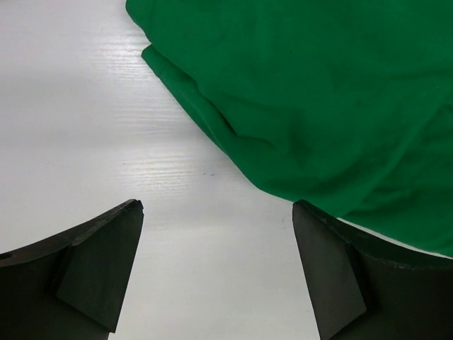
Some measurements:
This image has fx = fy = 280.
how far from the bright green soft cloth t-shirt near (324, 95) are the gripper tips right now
approx. 5.1 inches

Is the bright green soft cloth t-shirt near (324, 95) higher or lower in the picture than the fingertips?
higher

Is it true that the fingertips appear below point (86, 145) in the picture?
yes

